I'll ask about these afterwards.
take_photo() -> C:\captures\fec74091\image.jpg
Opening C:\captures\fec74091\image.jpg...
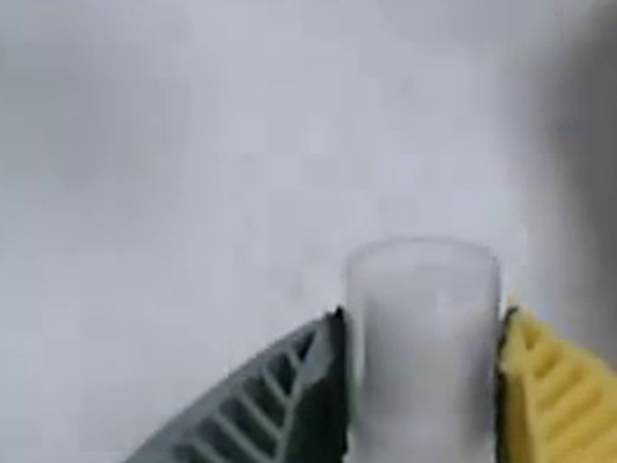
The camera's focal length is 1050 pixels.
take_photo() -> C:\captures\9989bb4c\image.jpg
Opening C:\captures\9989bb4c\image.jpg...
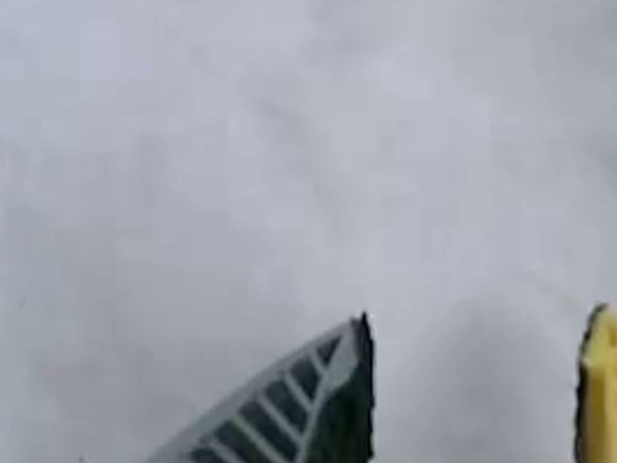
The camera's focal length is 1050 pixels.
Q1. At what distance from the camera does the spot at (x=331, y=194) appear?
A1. roughly 20.9 centimetres

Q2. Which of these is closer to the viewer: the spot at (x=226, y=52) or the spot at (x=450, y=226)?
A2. the spot at (x=450, y=226)

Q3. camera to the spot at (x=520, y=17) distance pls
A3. roughly 19.3 centimetres

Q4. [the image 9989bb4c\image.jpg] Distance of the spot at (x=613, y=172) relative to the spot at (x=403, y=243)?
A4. roughly 4.3 centimetres

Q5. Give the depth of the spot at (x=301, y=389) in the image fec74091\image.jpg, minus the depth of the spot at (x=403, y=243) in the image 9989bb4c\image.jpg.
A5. -7.9 centimetres

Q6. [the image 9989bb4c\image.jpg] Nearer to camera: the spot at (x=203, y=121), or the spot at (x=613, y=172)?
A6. the spot at (x=613, y=172)

